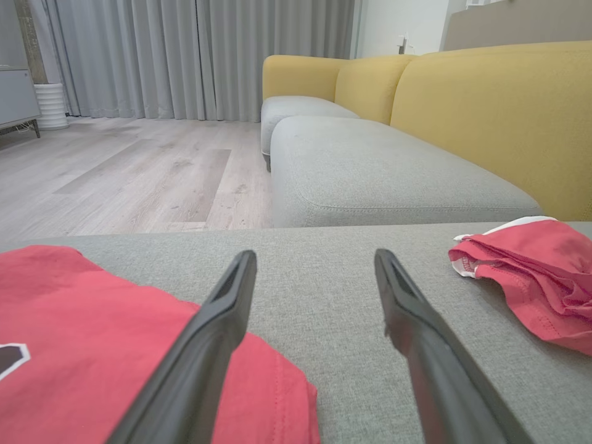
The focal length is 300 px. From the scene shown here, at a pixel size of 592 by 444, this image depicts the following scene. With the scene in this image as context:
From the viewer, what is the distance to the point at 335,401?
0.16 m

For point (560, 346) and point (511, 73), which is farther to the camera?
point (511, 73)

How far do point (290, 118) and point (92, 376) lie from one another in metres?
1.36

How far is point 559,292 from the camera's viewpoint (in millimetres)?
203

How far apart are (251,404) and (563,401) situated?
0.606 feet

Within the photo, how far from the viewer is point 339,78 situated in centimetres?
247.8

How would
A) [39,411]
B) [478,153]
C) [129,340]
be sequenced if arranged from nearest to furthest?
[39,411] → [129,340] → [478,153]

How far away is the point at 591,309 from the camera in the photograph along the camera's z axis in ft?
0.59

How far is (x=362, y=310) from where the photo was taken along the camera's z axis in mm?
230

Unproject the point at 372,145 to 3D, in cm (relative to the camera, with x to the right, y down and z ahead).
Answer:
(21.8, -21.8, 85.4)

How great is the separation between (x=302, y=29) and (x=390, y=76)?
2.09 meters

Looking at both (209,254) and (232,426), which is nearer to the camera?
(232,426)

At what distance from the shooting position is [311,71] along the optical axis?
8.366 feet

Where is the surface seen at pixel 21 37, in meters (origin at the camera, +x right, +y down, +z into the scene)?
(-2.122, -1.429, 2.379)

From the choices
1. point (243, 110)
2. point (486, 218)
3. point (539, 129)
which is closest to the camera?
point (486, 218)

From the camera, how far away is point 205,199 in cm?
140.1

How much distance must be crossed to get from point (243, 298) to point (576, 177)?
808 millimetres

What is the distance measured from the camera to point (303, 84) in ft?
8.51

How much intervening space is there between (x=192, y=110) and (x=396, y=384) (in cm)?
364.1

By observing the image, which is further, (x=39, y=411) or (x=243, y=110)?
(x=243, y=110)

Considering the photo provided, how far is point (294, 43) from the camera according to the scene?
3212mm

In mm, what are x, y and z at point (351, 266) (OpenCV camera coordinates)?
(55, 43, 292)

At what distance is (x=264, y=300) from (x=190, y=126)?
314.9 cm
